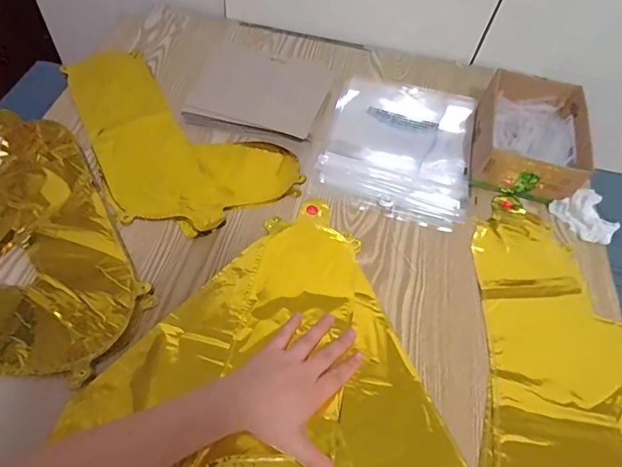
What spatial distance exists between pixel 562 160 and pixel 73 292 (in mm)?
649

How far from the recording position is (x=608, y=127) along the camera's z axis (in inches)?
36.00

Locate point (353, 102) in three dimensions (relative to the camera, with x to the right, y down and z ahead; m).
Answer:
(0.067, -0.211, 0.701)

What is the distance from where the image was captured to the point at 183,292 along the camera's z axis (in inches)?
18.96

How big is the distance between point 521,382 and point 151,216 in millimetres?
463

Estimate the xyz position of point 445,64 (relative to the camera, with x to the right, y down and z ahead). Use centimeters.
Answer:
(23.8, -30.1, 79.1)

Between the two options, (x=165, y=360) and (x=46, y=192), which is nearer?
(x=165, y=360)

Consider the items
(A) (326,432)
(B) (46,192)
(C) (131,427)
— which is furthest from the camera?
(B) (46,192)

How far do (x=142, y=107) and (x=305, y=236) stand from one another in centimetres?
33.4

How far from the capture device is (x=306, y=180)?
58.8cm

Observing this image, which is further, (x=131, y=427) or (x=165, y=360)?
(x=165, y=360)

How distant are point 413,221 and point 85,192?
16.95 inches

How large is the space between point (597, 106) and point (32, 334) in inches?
41.74

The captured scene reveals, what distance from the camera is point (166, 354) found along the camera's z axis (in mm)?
437

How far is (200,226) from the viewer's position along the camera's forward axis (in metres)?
0.53

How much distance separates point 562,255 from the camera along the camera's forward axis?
1.865ft

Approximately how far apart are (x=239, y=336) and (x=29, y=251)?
0.27 meters

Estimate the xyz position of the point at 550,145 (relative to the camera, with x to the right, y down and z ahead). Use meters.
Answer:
(0.333, -0.124, 0.634)

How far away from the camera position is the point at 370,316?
1.616 ft

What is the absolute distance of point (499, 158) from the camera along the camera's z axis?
1.922 feet

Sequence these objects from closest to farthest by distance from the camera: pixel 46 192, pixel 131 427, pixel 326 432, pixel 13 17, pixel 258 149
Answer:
pixel 131 427 → pixel 326 432 → pixel 46 192 → pixel 258 149 → pixel 13 17

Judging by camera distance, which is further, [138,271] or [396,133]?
[396,133]

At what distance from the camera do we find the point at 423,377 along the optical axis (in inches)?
18.12
